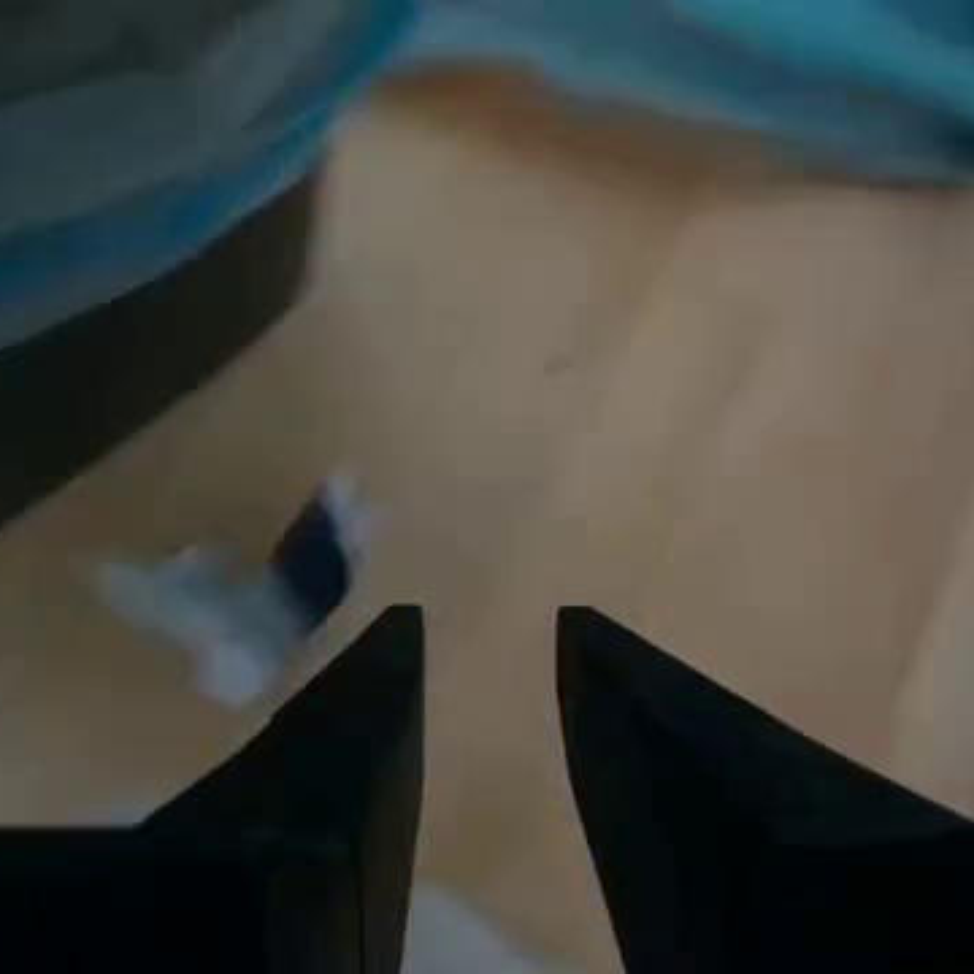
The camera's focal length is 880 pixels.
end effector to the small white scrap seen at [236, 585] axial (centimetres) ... 13
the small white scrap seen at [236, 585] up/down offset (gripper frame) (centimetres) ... 5 down
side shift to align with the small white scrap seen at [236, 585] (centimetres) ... 6 to the left
